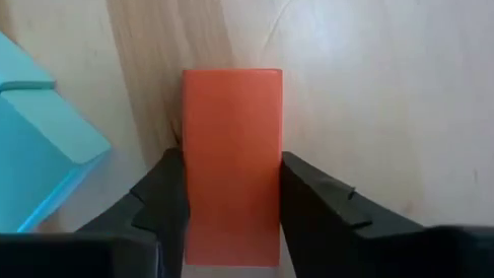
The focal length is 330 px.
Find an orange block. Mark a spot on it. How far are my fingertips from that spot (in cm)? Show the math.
Where the fingertips would meet: pixel (232, 164), depth ≈ 10.9 cm
Orange block: pixel (232, 96), depth ≈ 9.1 cm
Forward = object depth - fingertip depth = 9.1 - 10.9 = -1.8 cm
Right of the fingertips ≈ -0.1 cm
Down from the fingertips ≈ -2.2 cm
Straight-line distance = sqrt(forward^2 + right^2 + down^2) = sqrt((-1.8)^2 + (-0.1)^2 + (-2.2)^2) = 2.8 cm
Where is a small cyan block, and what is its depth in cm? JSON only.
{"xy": [29, 150], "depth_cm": 8.5}
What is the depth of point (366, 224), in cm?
5.9
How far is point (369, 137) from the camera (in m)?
0.11
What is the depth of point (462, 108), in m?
0.11
